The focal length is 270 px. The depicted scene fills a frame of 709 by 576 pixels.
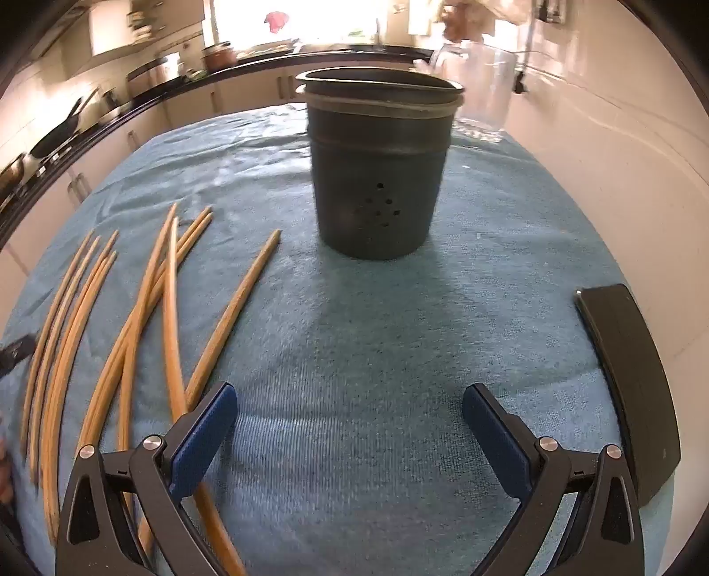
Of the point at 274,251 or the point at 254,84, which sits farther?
the point at 254,84

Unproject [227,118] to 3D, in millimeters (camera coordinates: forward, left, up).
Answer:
(357, 215, 330)

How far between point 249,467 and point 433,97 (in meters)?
0.15

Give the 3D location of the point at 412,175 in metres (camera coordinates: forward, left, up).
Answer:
(0.100, -0.026, 0.054)

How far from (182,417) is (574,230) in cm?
32.0

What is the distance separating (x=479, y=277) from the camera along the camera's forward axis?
149 millimetres

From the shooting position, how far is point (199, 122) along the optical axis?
367mm

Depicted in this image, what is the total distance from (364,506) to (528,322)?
12.6cm

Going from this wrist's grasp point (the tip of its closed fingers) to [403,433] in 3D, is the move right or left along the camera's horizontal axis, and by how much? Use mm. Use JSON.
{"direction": "right", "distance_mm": 20}

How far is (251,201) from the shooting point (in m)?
0.19

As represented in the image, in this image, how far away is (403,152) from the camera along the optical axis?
3.51 inches

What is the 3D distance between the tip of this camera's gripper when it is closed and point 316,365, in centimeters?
2.2

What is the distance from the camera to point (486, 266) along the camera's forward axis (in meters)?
0.15

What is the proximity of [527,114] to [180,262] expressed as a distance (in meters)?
0.67

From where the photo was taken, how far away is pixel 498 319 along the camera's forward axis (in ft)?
0.43

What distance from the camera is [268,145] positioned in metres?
0.26

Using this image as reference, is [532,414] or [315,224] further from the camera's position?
[315,224]

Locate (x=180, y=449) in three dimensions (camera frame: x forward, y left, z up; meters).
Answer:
(0.062, 0.051, -0.043)

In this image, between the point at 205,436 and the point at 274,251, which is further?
the point at 274,251

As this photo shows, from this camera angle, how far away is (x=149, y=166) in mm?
260

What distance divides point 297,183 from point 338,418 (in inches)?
7.11

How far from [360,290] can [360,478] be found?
9.0 centimetres

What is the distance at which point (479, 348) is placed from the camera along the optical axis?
4.79 inches

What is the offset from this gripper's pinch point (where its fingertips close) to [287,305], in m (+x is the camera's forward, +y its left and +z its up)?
(0.006, 0.032, 0.037)

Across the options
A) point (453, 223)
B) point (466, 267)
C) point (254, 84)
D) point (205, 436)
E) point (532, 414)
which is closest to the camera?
point (205, 436)

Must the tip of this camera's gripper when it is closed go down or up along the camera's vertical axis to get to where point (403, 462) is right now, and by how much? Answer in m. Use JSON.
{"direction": "down", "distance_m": 0.025}

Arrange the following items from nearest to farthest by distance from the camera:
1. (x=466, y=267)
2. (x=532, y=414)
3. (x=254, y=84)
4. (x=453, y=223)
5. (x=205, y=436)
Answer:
(x=205, y=436) → (x=532, y=414) → (x=466, y=267) → (x=453, y=223) → (x=254, y=84)
